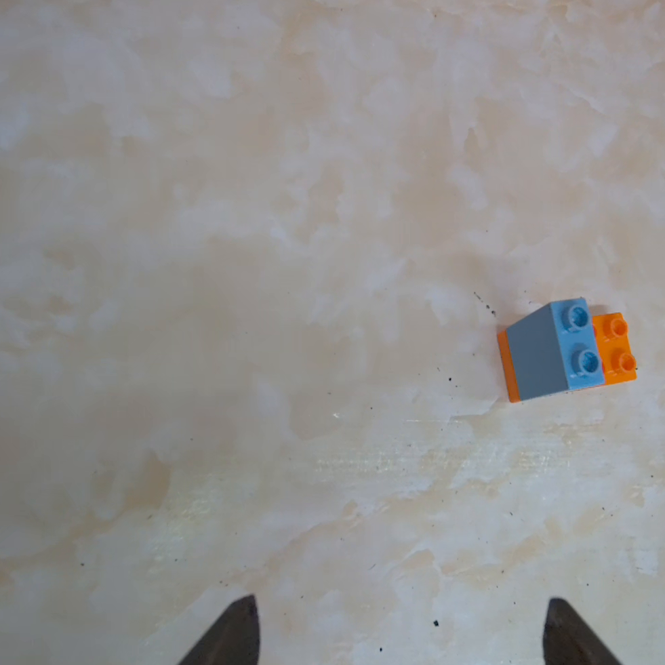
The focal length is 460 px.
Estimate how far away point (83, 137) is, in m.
0.19
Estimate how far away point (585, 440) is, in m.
0.22
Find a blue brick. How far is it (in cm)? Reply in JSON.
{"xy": [552, 339], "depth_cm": 17.3}
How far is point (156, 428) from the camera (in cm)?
17.7
